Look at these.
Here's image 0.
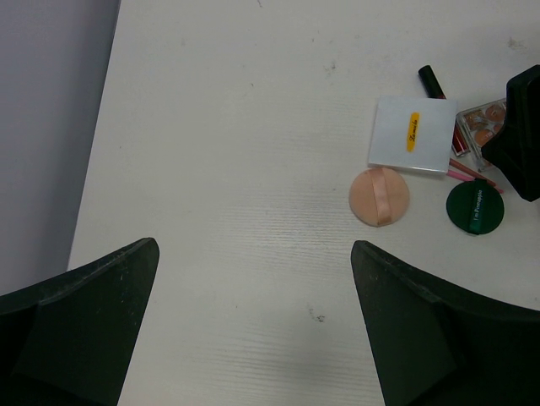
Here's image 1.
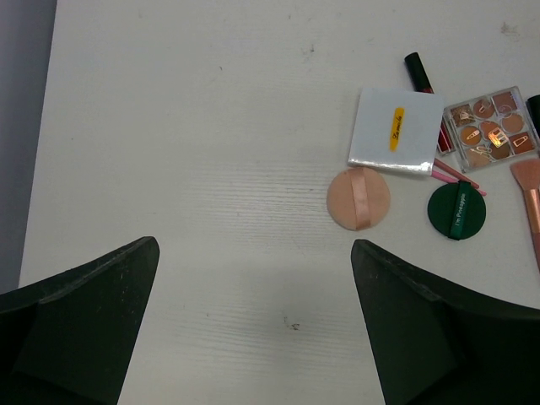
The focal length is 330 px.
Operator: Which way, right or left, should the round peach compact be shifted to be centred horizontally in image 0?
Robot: left
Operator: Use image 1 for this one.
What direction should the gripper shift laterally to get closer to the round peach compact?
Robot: right
